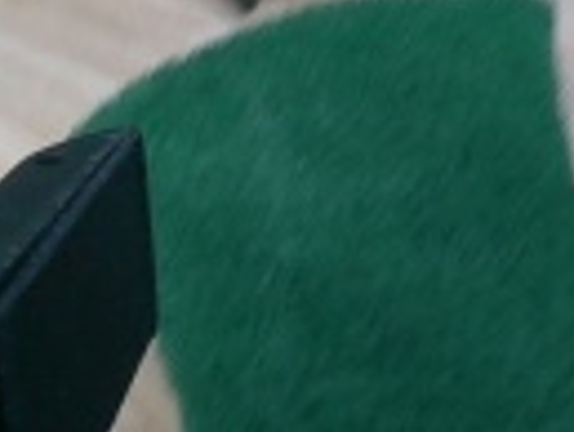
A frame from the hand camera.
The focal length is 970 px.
Operator: What is the distance between the camera and the surface at [42, 394]?
Robot: 77 mm.
Operator: Depth estimate for the surface at [509, 202], please.
Robot: 128 mm.
Operator: closer to camera: the surface at [238, 77] or the surface at [104, 91]?
Robot: The surface at [238, 77].
Operator: What's the distance from my viewpoint to the surface at [295, 291]?
Robot: 132 mm.
Operator: How far does the camera sit from the surface at [229, 171]?
Robot: 137 mm.
Operator: What depth does the camera see the surface at [393, 247] at?
Robot: 129 mm.
